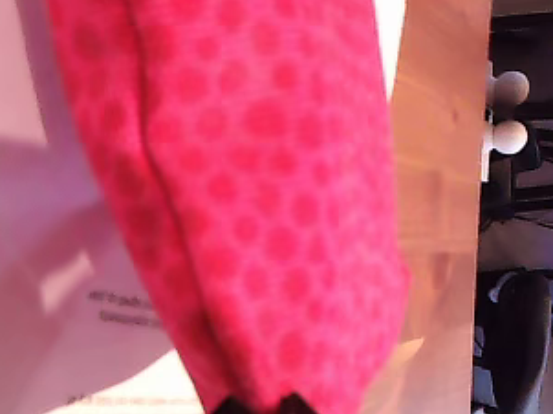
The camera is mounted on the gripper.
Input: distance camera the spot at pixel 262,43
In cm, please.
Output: 13.3
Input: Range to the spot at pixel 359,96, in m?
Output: 0.158
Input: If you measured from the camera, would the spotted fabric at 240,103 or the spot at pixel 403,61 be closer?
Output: spotted fabric at 240,103
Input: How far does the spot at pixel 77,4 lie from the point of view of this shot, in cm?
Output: 12.4
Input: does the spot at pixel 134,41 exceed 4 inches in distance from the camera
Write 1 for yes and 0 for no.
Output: 1
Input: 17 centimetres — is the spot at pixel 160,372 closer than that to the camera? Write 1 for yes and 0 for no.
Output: 0
